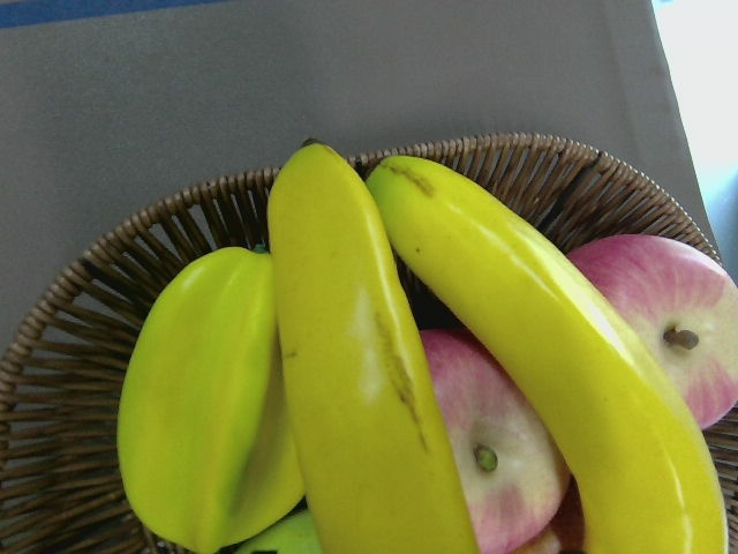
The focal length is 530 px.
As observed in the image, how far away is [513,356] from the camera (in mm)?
167

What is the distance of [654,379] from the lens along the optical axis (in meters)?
0.154

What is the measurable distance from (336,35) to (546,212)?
13.0 cm

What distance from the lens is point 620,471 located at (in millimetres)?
152

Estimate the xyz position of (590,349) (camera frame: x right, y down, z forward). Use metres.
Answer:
(0.064, 0.022, 0.154)

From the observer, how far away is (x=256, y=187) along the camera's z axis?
0.196m

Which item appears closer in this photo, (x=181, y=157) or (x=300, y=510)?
(x=300, y=510)

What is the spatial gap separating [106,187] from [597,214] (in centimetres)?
21.8

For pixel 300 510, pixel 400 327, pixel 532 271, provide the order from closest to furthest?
pixel 400 327
pixel 532 271
pixel 300 510

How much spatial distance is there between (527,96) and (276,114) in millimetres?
129

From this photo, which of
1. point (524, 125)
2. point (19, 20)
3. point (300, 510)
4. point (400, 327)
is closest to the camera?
point (400, 327)

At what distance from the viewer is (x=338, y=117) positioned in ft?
0.818

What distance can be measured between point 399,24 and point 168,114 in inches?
4.64

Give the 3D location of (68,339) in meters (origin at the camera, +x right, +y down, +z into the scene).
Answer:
(-0.108, 0.023, 0.190)

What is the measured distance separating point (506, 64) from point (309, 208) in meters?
0.166

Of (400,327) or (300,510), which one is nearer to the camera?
(400,327)

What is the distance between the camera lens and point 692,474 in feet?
0.480

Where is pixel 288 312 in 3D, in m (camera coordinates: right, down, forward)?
(-0.023, 0.011, 0.155)

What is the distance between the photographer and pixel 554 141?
0.733 ft

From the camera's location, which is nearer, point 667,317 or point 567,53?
point 667,317

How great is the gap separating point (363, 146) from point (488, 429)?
14.3 centimetres

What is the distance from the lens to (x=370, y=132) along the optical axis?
0.829 ft

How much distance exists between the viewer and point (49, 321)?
17.9 centimetres
